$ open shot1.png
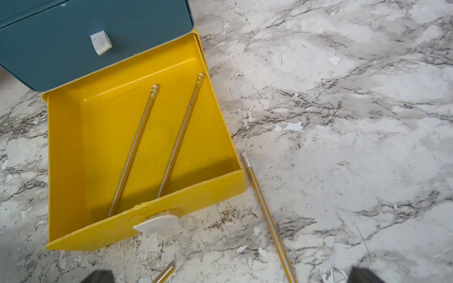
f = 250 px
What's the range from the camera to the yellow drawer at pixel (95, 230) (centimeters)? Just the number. 22.1
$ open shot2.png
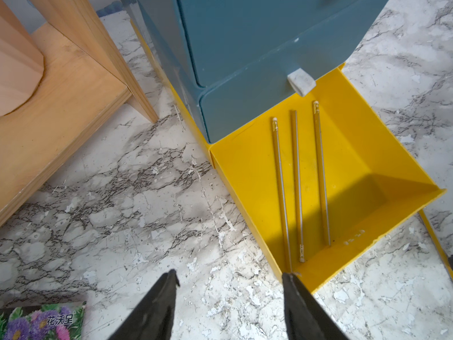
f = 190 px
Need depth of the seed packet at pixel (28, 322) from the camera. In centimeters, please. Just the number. 20.4
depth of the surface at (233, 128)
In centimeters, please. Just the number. 19.3
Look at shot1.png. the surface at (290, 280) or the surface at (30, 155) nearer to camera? surface at (290, 280)
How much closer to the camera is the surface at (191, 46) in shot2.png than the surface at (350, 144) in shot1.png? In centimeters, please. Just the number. 19.1
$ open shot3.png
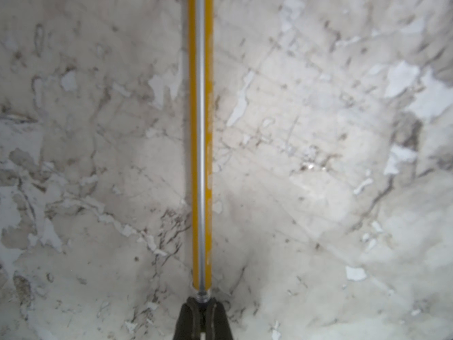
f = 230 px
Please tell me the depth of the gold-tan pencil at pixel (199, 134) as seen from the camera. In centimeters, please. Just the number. 7.5
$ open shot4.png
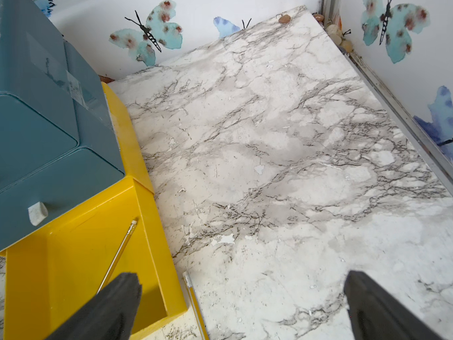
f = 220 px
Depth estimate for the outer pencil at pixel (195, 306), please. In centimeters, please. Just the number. 28.7
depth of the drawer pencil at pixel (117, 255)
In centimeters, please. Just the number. 33.2
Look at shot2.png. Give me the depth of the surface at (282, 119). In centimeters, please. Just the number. 28.3
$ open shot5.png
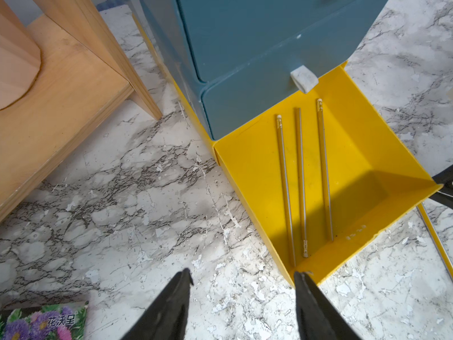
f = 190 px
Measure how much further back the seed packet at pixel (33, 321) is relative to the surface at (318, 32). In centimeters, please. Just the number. 7.5
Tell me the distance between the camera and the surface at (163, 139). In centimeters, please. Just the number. 28.4
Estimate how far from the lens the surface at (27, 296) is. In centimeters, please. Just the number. 23.5
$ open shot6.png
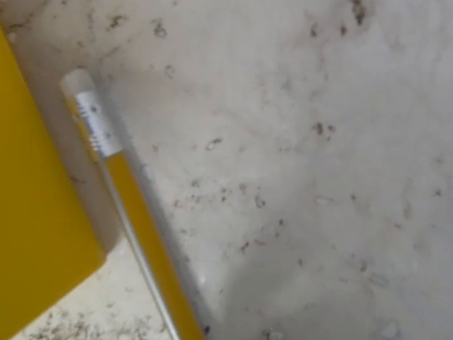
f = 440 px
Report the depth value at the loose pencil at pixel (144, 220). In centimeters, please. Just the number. 10.7
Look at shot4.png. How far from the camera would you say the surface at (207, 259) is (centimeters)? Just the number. 31.0
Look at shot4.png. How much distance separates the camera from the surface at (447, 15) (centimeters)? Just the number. 26.0
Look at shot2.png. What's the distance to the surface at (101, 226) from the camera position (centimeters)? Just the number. 24.8
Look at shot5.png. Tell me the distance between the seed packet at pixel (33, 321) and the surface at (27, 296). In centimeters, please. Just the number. 3.6
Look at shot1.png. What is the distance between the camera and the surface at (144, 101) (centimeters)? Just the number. 34.3
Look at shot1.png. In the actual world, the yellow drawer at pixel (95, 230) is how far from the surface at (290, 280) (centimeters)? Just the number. 18.1
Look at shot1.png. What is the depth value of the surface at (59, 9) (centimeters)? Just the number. 21.6
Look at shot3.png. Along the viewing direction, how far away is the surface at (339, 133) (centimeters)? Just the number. 7.9
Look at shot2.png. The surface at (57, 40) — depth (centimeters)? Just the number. 23.4
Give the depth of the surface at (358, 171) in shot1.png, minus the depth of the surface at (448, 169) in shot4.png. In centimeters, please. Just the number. -5.8
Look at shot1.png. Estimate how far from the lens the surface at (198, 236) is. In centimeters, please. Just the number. 26.6
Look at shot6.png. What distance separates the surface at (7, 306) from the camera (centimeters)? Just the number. 8.3
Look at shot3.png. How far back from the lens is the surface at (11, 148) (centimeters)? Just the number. 8.2
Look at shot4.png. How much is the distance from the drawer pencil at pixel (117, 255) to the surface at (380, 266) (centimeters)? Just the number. 34.4
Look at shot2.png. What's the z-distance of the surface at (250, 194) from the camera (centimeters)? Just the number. 25.5
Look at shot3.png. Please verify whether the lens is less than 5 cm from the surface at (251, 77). No.
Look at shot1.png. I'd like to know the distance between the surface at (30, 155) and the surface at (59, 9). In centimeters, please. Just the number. 21.2
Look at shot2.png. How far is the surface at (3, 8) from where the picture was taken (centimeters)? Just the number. 17.9
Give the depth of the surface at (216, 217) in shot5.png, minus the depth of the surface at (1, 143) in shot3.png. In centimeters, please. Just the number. 16.9
